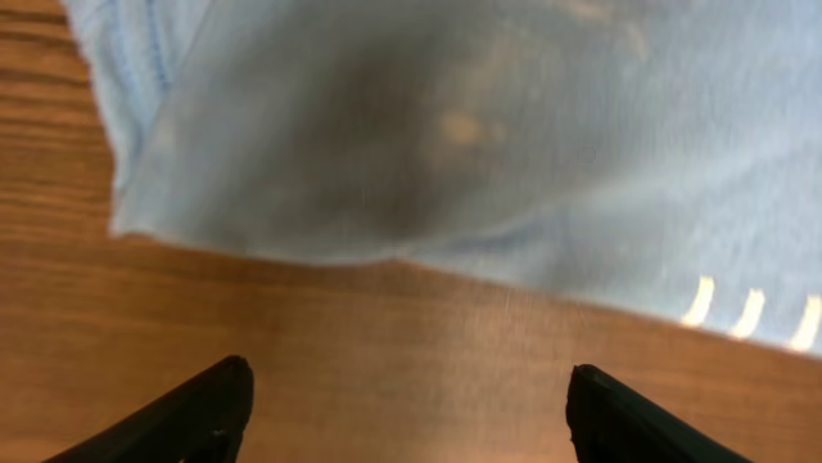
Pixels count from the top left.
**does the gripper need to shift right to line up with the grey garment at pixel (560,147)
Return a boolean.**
true

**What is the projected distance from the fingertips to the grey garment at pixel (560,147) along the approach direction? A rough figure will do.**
35 millimetres

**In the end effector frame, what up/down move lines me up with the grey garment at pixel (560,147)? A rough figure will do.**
45 millimetres up

